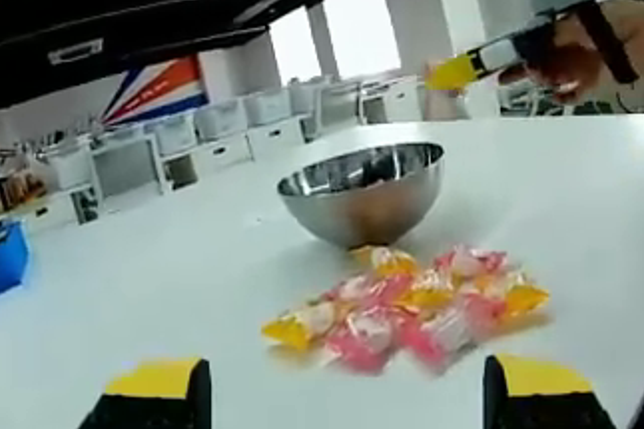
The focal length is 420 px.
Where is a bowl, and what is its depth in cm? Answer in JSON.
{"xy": [361, 198], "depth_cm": 40.0}
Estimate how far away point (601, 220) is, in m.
0.383
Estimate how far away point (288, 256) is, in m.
0.512
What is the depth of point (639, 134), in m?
0.616
